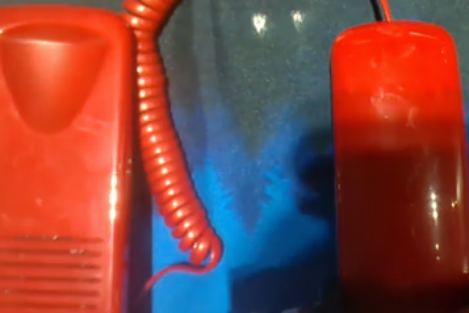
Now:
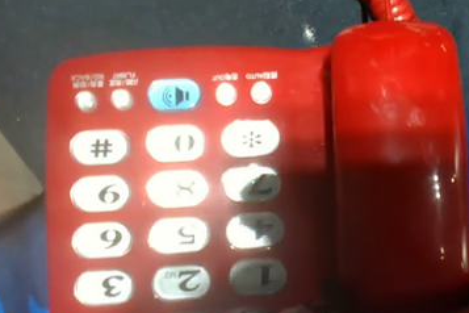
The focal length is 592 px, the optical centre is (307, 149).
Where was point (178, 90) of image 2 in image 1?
out of view
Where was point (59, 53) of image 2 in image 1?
out of view
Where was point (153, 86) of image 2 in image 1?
out of view
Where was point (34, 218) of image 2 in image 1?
out of view
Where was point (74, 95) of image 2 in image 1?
out of view
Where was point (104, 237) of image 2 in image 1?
out of view
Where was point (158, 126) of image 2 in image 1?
out of view
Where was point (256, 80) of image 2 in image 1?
out of view
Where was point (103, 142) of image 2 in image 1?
out of view
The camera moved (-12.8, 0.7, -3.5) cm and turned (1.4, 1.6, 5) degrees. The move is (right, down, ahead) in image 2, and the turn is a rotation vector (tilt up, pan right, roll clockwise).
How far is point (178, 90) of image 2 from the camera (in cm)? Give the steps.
Match in image 1: out of view, so can't triangulate
Depth ≈ 24.6 cm
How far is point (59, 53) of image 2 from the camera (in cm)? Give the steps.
Match in image 1: out of view, so can't triangulate
Depth ≈ 26.7 cm
